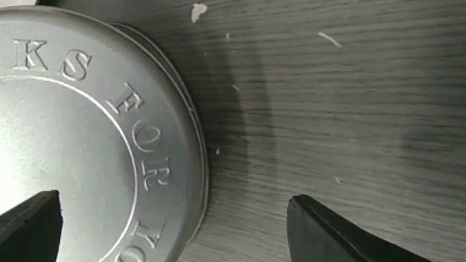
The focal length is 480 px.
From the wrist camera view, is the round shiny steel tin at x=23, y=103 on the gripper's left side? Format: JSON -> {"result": true}
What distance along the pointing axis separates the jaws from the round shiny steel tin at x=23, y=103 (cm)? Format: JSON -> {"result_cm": 4.1}
